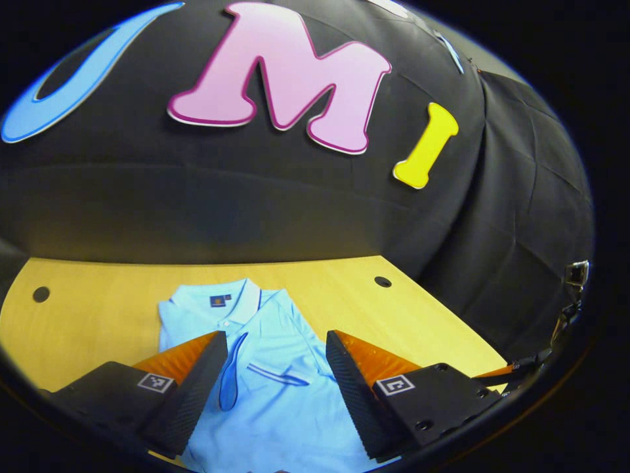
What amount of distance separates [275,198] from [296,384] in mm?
353

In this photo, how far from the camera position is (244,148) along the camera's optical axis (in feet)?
0.914

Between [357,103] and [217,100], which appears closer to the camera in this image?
[217,100]

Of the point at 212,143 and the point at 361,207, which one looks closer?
the point at 212,143

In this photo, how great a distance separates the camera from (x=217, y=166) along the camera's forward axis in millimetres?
278

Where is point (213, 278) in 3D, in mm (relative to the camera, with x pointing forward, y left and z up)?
(396, 211, -100)

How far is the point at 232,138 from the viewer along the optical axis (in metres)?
0.260

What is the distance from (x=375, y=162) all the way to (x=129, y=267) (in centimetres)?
59.6

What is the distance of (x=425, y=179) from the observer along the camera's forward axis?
53.0 centimetres

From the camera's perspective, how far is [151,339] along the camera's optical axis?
210 millimetres

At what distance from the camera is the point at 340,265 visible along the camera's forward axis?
0.579 m

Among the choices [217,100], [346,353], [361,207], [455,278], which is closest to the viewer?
[346,353]

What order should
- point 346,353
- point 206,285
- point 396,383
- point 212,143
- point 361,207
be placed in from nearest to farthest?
point 396,383 < point 346,353 < point 212,143 < point 206,285 < point 361,207

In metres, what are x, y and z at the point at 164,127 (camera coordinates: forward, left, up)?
(0.194, 0.194, 0.174)

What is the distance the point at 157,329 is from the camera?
23.3 cm

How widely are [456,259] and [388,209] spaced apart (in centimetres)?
45.6

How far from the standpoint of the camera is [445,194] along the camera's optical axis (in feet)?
2.029

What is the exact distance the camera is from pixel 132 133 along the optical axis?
0.558 feet

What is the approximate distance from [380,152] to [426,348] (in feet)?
1.593

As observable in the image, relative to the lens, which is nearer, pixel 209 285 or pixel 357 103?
pixel 357 103

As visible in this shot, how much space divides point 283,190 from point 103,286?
42.9 centimetres

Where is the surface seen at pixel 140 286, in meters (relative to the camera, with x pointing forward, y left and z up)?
(0.291, 0.333, -0.111)

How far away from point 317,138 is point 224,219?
23.3 cm
